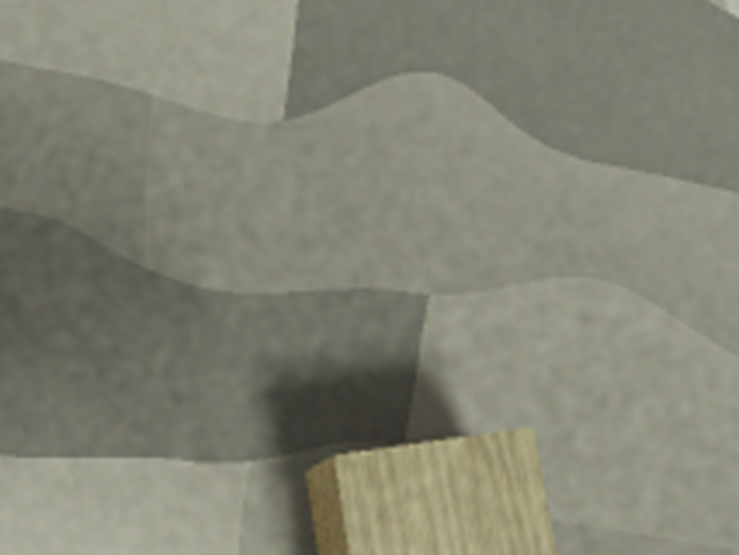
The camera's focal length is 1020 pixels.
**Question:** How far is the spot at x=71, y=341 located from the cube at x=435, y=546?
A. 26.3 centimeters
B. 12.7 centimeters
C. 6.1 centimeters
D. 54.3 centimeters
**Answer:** B

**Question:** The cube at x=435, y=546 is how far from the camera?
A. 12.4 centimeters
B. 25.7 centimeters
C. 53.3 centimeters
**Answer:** B

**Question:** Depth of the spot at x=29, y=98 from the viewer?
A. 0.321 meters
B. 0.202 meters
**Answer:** A

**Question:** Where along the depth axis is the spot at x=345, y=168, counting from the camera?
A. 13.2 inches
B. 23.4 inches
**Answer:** A

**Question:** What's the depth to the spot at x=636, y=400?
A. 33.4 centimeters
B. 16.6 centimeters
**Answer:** A

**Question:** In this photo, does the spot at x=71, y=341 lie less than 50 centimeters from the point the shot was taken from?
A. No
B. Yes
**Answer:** B

